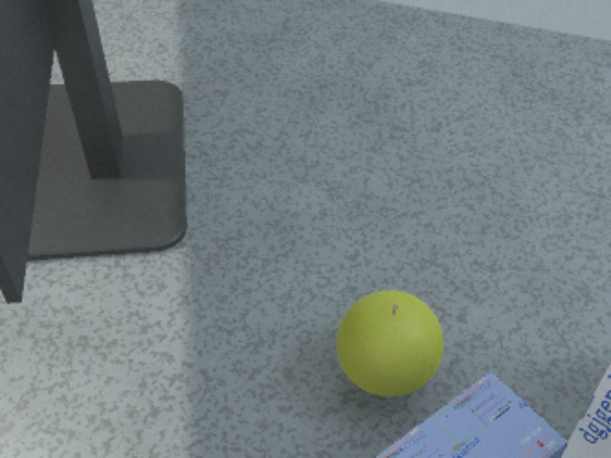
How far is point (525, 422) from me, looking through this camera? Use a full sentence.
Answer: The distance between the lens and point (525, 422) is 49 cm.
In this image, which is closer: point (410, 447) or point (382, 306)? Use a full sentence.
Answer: Checking point (410, 447) against point (382, 306), the one with less depth is point (410, 447).
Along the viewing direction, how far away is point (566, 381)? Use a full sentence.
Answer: Looking through the camera, point (566, 381) is about 59 cm away.
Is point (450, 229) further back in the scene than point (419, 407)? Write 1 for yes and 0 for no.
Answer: 1
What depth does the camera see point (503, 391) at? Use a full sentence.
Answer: Looking through the camera, point (503, 391) is about 50 cm away.
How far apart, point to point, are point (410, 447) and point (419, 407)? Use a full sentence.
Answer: Measured in 3D, the distance from point (410, 447) to point (419, 407) is 10 cm.
